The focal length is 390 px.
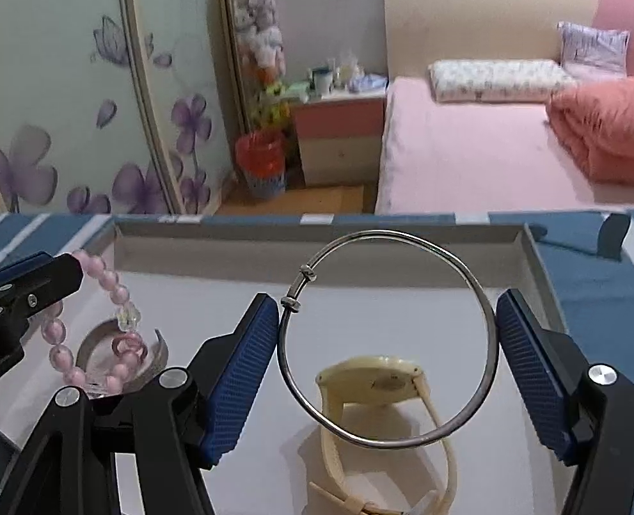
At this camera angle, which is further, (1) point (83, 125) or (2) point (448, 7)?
(2) point (448, 7)

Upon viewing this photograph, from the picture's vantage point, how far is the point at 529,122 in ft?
3.987

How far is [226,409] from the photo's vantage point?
0.264 ft

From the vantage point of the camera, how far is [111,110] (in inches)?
47.47

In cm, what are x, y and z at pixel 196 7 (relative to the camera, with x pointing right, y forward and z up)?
(-63.7, 156.6, 115.3)

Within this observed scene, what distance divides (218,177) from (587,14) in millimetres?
2120

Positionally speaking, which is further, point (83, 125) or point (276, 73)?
point (276, 73)

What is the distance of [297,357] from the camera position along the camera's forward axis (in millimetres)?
220

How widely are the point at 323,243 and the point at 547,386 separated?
0.209 meters

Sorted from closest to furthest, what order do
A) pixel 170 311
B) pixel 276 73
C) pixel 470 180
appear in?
pixel 170 311
pixel 470 180
pixel 276 73

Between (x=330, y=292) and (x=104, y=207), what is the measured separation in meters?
1.238

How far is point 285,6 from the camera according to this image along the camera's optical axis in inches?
70.55

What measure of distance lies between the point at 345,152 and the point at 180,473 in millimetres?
1880

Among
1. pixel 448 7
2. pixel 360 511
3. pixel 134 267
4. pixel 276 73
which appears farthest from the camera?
pixel 276 73

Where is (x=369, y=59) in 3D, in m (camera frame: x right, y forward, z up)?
(0.251, 1.874, 1.033)

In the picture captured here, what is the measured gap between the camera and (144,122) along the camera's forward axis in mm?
1396

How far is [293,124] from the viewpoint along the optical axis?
1933mm

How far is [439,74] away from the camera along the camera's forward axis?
5.062 ft

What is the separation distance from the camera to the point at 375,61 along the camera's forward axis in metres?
1.871

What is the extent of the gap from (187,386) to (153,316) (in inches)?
8.11

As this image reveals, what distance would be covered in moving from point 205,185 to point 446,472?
1.868m

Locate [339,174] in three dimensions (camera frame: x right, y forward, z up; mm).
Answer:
(108, 1928, 410)

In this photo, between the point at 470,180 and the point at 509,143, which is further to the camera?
the point at 509,143
